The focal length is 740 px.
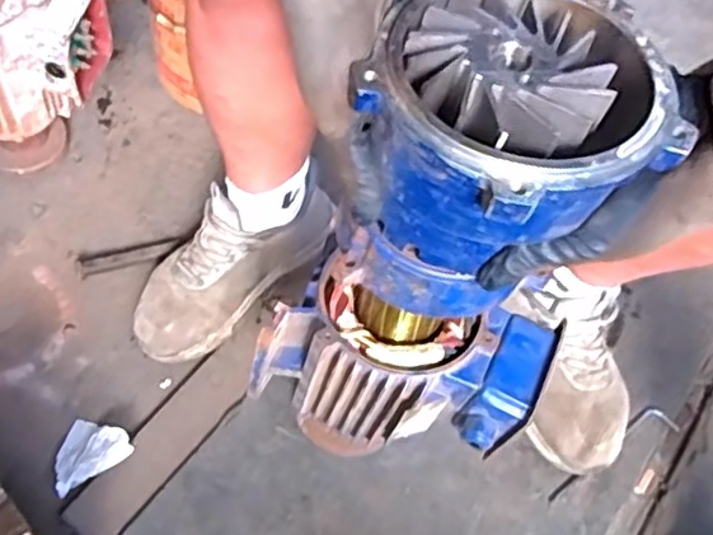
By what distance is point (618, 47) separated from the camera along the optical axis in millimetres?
461

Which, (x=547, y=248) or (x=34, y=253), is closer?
(x=547, y=248)

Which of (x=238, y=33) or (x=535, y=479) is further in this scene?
(x=535, y=479)

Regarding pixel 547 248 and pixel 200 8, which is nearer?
pixel 547 248

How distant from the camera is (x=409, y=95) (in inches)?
16.08

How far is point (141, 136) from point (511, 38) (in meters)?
0.73

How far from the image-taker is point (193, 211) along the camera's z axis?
1.00m

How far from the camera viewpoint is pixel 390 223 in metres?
0.48

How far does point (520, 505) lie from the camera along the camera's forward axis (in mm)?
856

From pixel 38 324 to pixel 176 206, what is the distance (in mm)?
247

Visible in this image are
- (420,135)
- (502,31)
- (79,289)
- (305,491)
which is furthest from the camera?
(79,289)

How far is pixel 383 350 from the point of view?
2.032ft

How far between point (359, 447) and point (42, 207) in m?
0.53

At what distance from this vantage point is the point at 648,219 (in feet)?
1.43

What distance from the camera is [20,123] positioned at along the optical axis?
86.3 centimetres

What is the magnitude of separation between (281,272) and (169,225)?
0.18 meters

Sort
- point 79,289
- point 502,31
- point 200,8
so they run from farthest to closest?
point 79,289, point 200,8, point 502,31

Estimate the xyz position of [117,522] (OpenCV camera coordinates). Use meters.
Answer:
(-0.254, 0.273, 0.752)

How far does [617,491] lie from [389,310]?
1.428ft

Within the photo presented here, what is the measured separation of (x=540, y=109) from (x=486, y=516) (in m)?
0.55

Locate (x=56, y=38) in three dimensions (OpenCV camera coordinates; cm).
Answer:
(-31.9, -24.4, 76.5)

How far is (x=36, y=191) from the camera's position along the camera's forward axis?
97.5 centimetres

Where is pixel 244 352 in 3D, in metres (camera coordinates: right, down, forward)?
(-0.137, 0.104, 0.895)
